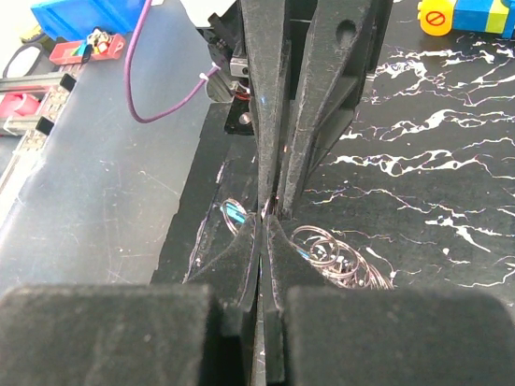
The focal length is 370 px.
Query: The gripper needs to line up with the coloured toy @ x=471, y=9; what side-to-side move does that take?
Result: Right: 0.243 m
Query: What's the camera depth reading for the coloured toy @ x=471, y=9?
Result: 0.427 m
